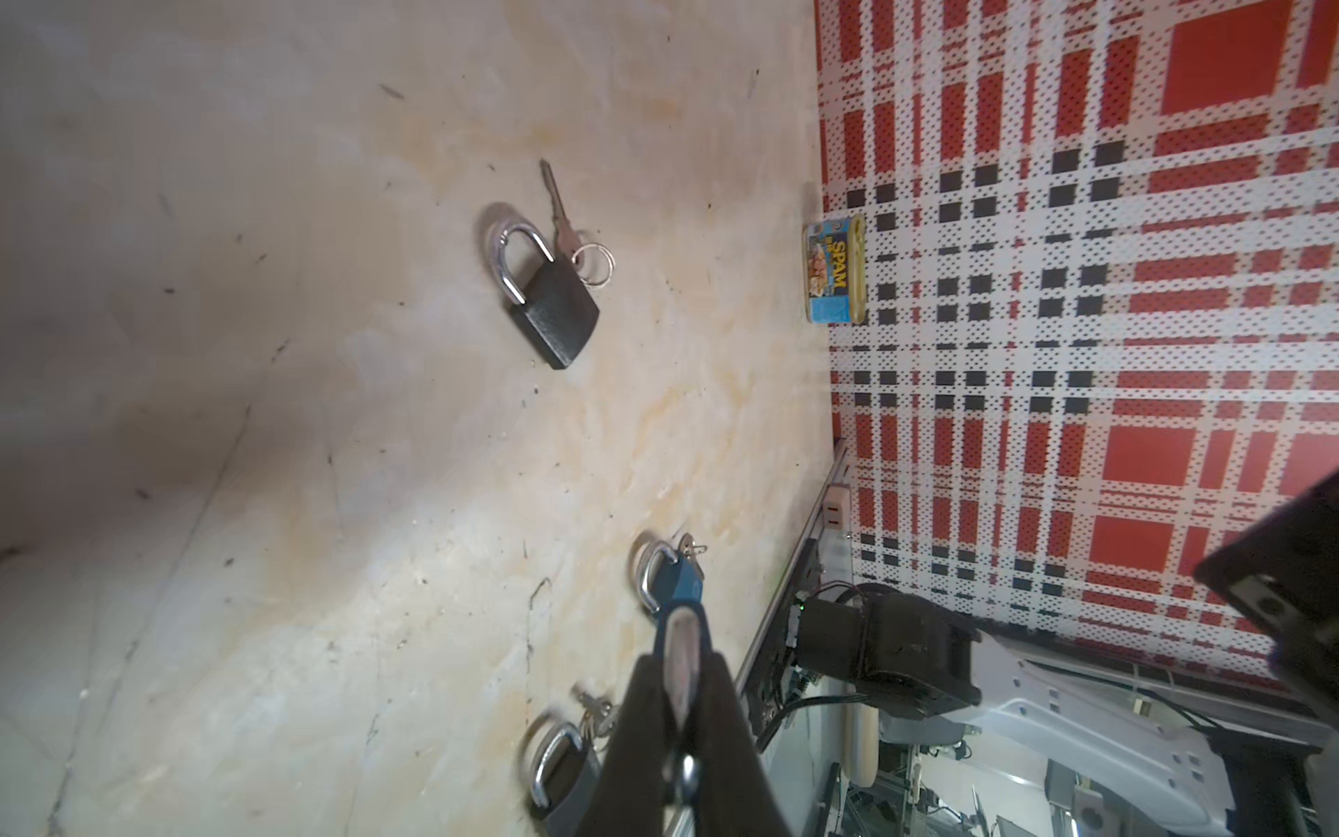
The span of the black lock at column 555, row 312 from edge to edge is 3.0 cm.
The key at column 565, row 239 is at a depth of 19.1 cm.
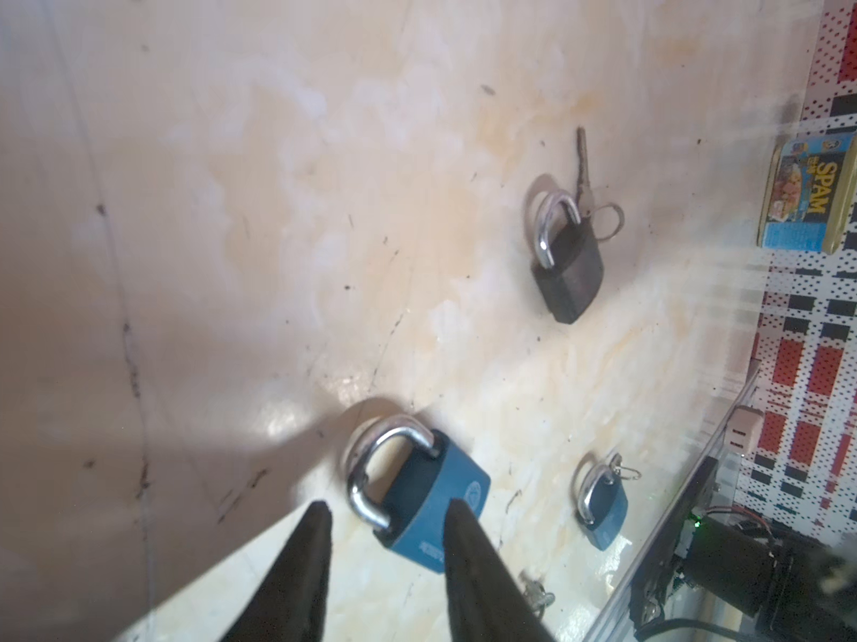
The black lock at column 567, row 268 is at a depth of 14.1 cm.
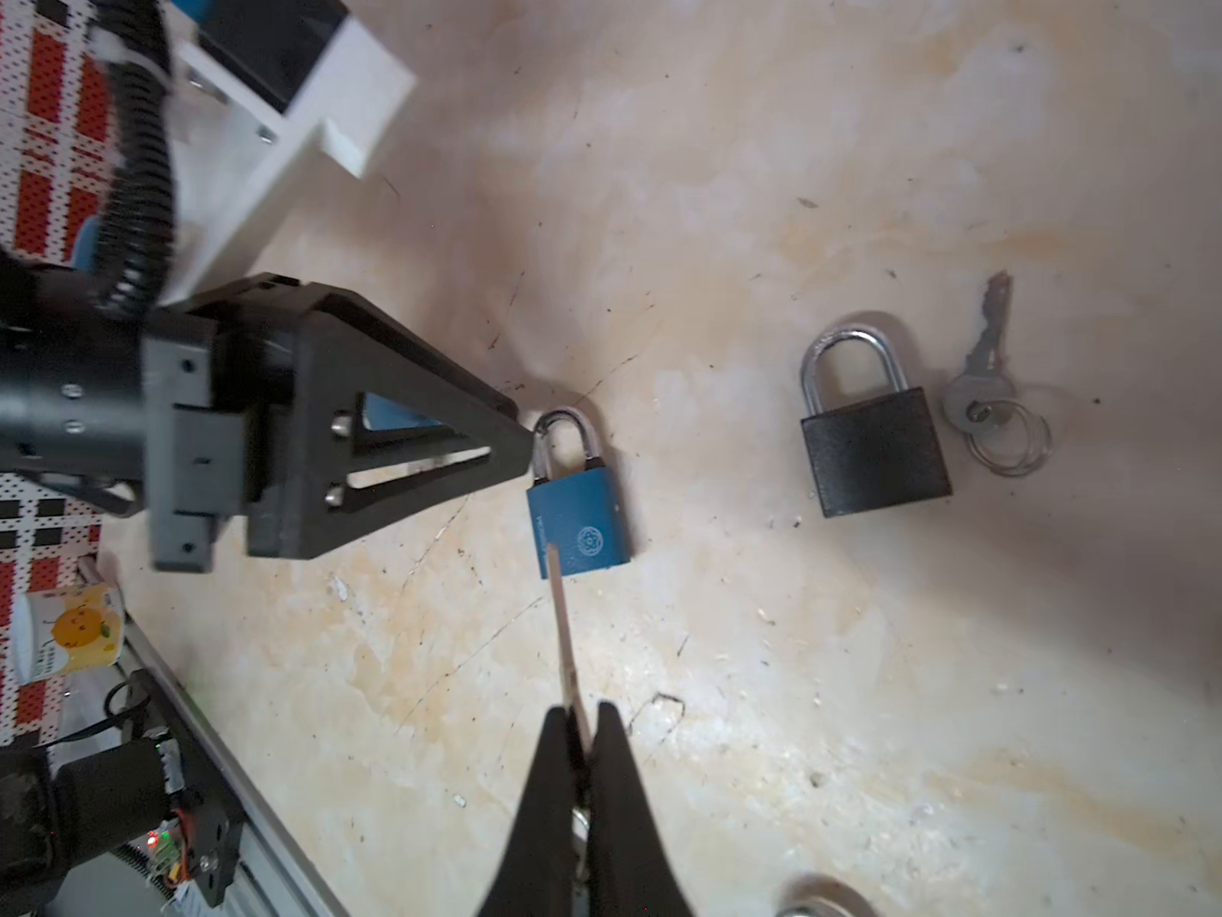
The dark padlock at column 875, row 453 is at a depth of 14.1 cm.
